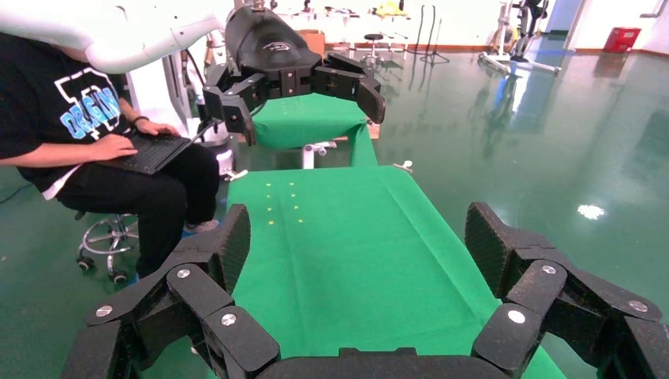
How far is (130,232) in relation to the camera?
1.63 meters

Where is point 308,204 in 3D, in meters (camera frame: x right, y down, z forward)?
(-0.084, 0.031, 1.007)

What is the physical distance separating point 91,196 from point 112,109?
33.9 centimetres

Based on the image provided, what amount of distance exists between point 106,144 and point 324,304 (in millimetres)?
990

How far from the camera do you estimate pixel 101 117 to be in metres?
1.21

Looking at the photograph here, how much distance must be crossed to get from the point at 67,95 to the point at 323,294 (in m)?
1.04

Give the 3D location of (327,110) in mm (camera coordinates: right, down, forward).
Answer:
(-44, -404, 1688)

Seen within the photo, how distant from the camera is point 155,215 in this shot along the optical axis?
1241mm

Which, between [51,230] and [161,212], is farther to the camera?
[51,230]

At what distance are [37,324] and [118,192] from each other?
0.69m

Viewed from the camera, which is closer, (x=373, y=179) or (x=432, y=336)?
(x=432, y=336)

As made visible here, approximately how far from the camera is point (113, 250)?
4.958 ft

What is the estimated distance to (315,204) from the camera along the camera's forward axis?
100.7 centimetres

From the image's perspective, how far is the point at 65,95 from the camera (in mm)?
1076

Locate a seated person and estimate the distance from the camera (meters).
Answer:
(94, 149), 1.145 meters

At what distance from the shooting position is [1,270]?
156.4cm

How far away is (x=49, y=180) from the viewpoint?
3.662 feet

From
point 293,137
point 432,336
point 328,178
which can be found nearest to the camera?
point 432,336
